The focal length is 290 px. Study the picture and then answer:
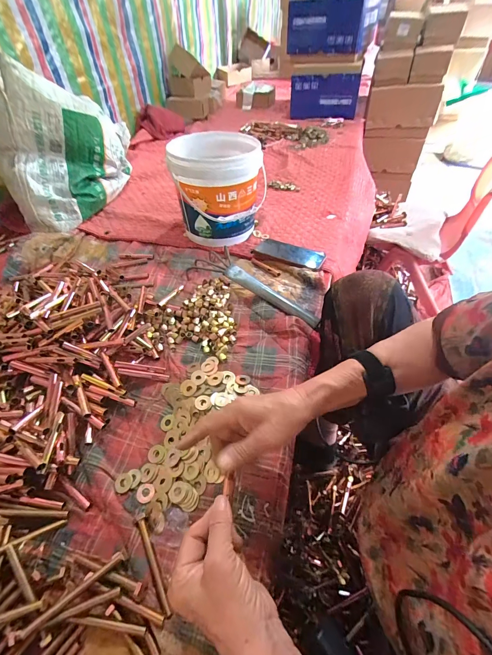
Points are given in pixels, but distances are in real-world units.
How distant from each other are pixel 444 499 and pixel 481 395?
98 mm

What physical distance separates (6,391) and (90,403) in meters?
0.153

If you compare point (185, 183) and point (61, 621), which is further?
point (185, 183)

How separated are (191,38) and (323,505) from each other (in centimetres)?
261.6

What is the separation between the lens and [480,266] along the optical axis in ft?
4.581

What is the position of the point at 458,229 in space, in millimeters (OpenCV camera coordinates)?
(844, -388, 1165)

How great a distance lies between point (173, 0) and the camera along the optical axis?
5.144 ft

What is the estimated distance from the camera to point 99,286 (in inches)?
23.86

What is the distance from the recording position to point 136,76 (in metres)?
1.366

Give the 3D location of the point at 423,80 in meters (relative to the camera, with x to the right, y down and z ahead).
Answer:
(0.776, -1.080, 1.283)

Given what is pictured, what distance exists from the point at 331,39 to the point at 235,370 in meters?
1.632

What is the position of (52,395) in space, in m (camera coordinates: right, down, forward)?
(-0.296, 0.104, 0.448)

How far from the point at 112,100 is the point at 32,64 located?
0.421 meters

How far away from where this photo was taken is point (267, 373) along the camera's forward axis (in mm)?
484

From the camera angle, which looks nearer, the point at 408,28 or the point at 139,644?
the point at 139,644

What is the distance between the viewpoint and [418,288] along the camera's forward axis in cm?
119.6

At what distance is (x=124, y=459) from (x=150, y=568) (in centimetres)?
14.3

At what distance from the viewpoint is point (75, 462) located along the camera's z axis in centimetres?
40.8

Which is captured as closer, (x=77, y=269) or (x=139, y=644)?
(x=139, y=644)

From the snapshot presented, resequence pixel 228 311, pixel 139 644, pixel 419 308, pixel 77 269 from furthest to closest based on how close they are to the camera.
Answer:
pixel 419 308, pixel 77 269, pixel 228 311, pixel 139 644

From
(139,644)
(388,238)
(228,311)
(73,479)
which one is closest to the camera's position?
(139,644)

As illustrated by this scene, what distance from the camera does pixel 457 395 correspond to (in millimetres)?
286

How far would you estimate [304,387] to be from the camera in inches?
13.02
